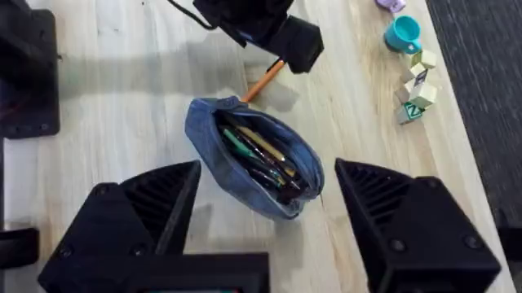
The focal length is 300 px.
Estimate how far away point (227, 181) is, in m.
0.401
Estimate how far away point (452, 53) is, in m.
1.742
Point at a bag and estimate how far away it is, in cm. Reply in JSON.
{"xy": [234, 180], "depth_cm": 39.7}
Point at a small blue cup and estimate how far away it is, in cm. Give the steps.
Position in the image: (403, 32)
Edges: (384, 36), (419, 34)
Apparent size = sqrt((419 - 384)**2 + (36 - 34)**2) = 35 px
Actual size ~ 6.2 cm
Distance = focal length * actual size / apparent size = 300 * 6.2 / 35 = 53.1 cm
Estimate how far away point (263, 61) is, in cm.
52.3
